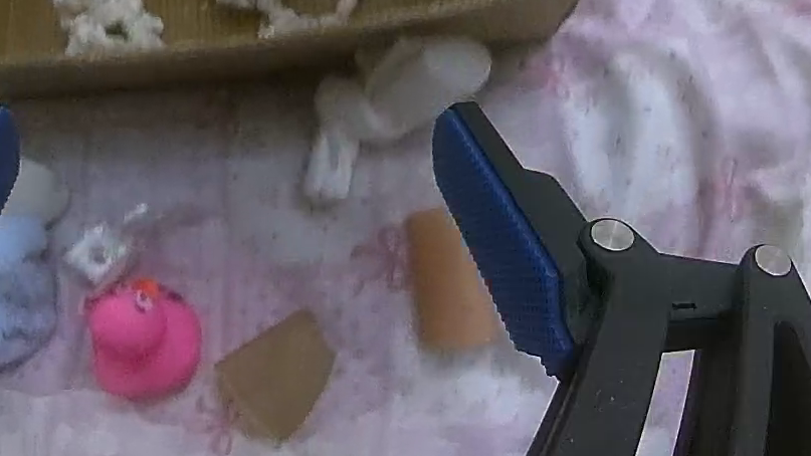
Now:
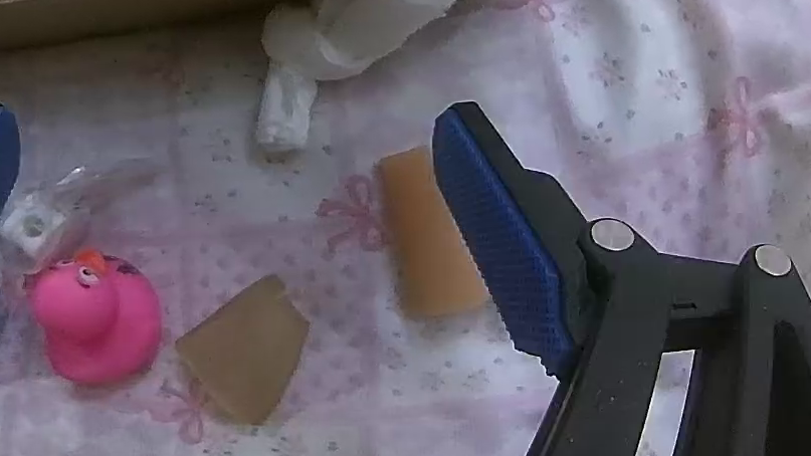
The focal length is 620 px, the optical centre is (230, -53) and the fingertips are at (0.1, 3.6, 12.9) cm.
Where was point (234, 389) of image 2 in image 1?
[263, 407]
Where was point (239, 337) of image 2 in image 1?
[270, 362]
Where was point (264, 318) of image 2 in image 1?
[294, 346]
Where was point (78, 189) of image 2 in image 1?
[140, 224]
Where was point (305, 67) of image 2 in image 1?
[349, 129]
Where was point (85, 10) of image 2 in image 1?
[154, 68]
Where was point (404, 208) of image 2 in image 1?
[427, 255]
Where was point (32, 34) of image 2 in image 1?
[99, 83]
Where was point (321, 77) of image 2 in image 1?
[363, 139]
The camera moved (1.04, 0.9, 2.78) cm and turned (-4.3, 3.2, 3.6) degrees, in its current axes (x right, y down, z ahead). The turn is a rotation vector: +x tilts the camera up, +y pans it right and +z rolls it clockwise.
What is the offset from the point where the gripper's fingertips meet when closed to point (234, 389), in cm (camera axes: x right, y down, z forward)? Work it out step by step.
Same point in image 1: (263, 407)
Lens distortion: too large to triangulate
Estimated depth ≈ 15.6 cm
Right of the camera ≈ 0.1 cm
Down from the camera ≈ 13.7 cm
Offset = (right, down, depth) - fingertips = (0.1, 13.7, 15.6) - (0.1, 3.6, 12.9) = (0.0, 10.1, 2.7) cm
Would the fingertips close on that exact spot? no
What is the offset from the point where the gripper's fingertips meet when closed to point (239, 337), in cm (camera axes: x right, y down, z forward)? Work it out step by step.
Same point in image 1: (270, 362)
Lens distortion: too large to triangulate
Estimated depth ≈ 16.2 cm
Right of the camera ≈ 0.3 cm
Down from the camera ≈ 11.9 cm
Offset = (right, down, depth) - fingertips = (0.3, 11.9, 16.2) - (0.1, 3.6, 12.9) = (0.2, 8.3, 3.3) cm
Would the fingertips close on that exact spot? no
